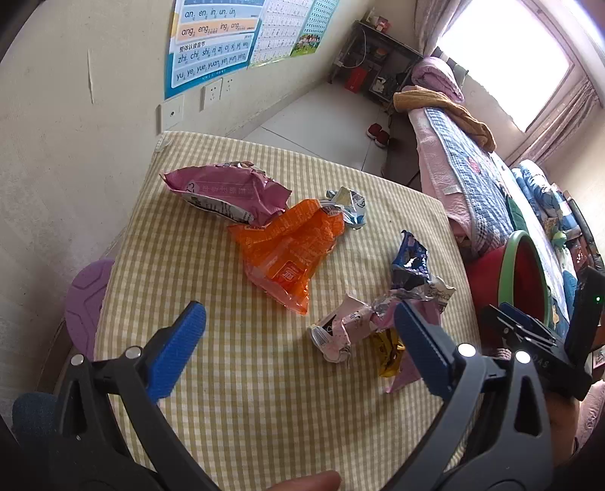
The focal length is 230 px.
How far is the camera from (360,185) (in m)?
0.378

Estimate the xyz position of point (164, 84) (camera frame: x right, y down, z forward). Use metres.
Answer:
(-0.320, -0.359, 0.387)

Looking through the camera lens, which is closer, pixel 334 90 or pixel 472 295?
pixel 472 295

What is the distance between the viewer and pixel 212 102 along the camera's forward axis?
626 millimetres

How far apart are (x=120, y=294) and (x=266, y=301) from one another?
0.498ft

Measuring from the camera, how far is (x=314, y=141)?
47.88 inches

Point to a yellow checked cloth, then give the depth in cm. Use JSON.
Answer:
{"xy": [264, 397], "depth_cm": 17.6}

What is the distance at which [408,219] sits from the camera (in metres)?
0.378

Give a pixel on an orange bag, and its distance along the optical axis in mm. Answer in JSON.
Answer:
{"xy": [291, 246], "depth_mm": 234}

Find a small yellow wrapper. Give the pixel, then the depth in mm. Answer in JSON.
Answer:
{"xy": [385, 351], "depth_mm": 225}

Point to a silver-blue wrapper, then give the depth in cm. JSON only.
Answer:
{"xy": [349, 206], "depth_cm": 28.5}

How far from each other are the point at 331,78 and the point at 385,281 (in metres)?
2.231

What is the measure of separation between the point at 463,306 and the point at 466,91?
267.1 centimetres

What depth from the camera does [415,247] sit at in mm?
326

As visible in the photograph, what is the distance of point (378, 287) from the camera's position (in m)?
0.284

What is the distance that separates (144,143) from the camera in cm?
45.3

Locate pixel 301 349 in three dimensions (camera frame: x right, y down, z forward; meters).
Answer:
(0.000, 0.112, 0.213)

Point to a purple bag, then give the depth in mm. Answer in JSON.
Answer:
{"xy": [227, 192], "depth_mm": 227}

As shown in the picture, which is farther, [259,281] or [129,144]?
[129,144]

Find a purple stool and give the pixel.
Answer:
(87, 301)

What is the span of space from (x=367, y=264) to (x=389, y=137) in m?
1.470

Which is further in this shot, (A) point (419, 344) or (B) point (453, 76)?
(B) point (453, 76)

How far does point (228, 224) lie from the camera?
25.8 centimetres
